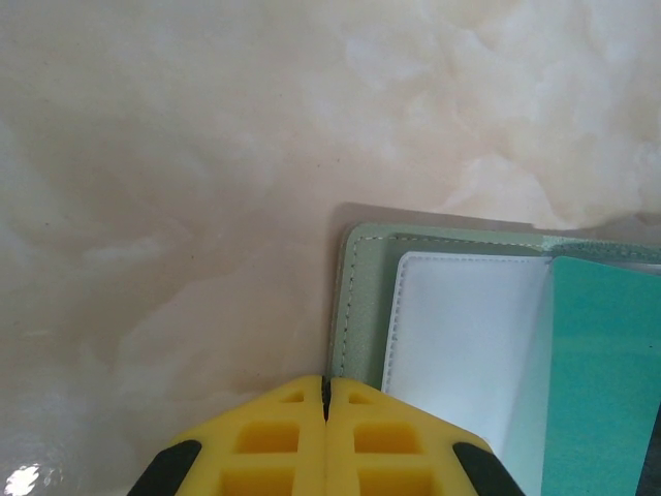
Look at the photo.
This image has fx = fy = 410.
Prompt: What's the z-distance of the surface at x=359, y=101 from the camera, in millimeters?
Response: Depth: 90 millimeters.

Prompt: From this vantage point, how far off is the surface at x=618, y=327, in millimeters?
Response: It's roughly 113 millimeters from the lens.

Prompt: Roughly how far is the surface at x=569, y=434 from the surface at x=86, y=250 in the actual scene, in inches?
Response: Best guess: 5.2 inches.

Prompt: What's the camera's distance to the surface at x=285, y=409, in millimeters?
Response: Around 74 millimeters.

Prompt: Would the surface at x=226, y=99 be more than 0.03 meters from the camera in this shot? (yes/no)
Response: Yes.

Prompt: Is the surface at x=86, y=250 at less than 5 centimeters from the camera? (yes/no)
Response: No.

